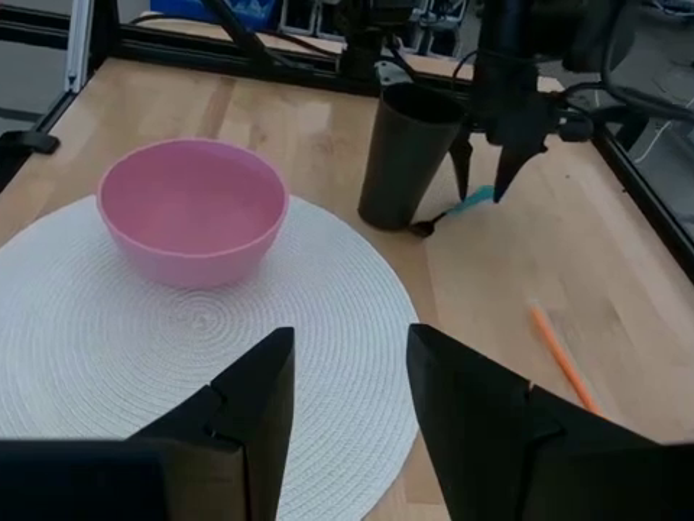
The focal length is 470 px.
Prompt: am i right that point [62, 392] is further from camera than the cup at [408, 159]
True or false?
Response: False.

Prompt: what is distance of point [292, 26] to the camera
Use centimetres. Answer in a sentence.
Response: Point [292, 26] is at a depth of 212.4 centimetres.

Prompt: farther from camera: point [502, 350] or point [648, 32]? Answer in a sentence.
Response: As for point [502, 350] and point [648, 32], the farther away is point [648, 32].

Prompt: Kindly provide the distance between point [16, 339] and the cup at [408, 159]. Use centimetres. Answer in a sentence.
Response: Measured point to point, point [16, 339] and the cup at [408, 159] are 34.9 centimetres apart.

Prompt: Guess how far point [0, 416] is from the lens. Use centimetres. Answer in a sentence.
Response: From the lens, point [0, 416] is about 27.9 centimetres away.

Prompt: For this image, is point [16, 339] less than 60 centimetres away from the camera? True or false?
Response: True.

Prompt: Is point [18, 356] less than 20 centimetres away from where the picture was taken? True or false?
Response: False.

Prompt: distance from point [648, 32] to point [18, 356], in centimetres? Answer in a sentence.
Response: Between point [648, 32] and point [18, 356], the distance is 519.7 centimetres.

